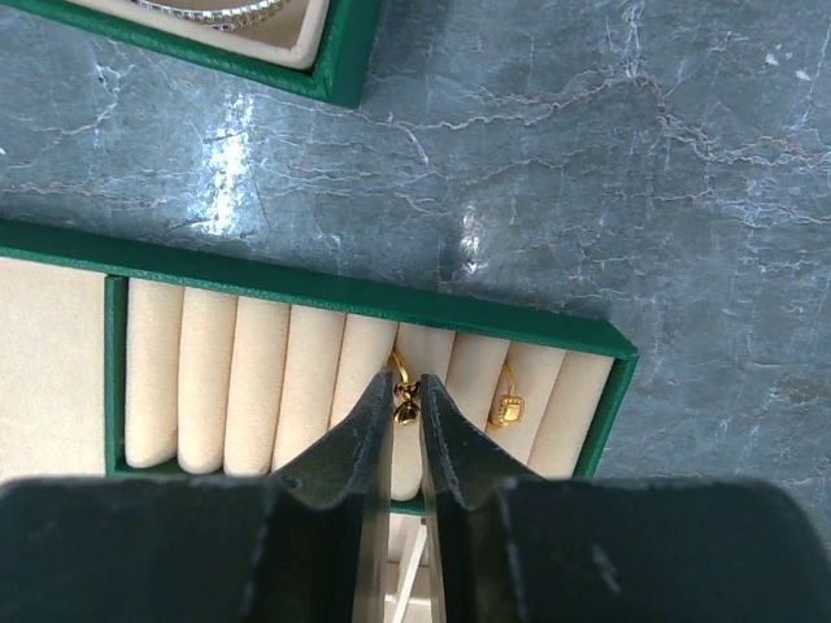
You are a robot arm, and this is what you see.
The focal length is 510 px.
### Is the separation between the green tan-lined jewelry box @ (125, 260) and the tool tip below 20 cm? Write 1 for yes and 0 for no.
1

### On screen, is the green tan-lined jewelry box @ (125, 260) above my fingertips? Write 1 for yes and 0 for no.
1

